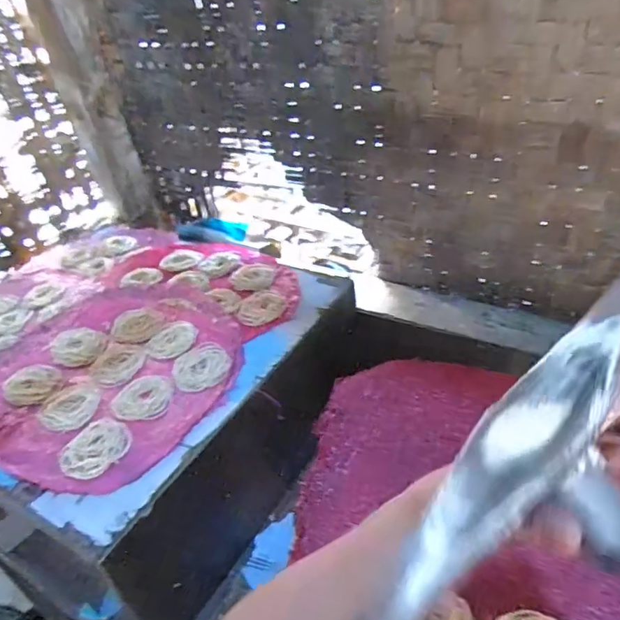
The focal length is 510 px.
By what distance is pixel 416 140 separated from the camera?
85.9 cm

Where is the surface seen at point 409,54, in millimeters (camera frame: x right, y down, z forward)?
(148, -378, 781)

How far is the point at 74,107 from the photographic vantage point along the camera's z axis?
1149 mm

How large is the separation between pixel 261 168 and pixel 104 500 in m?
1.112

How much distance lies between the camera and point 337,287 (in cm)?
79.8

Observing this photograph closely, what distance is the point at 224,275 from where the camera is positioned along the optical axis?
863 mm

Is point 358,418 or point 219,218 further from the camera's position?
point 219,218

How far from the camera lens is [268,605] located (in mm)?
319

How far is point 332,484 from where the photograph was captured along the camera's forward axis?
21.26 inches

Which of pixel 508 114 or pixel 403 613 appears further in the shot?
pixel 508 114

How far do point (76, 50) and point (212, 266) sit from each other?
568mm

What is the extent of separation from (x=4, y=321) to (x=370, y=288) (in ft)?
2.117

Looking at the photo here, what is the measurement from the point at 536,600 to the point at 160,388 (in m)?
0.457

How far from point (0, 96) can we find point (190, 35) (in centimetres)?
42.0

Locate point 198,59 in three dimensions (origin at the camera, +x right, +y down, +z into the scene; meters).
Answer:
(-0.221, -0.490, 1.022)

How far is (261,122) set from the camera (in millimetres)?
1031

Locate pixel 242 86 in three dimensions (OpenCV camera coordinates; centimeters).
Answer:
(-12.9, -42.5, 99.2)

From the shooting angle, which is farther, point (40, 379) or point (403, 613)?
point (40, 379)

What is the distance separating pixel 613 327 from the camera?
0.261 metres

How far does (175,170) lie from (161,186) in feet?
0.226

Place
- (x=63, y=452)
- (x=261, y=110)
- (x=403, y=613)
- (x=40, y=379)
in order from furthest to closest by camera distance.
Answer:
(x=261, y=110) → (x=40, y=379) → (x=63, y=452) → (x=403, y=613)

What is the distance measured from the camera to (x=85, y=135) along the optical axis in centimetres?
121.4

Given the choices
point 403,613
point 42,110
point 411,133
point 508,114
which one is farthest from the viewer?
point 42,110
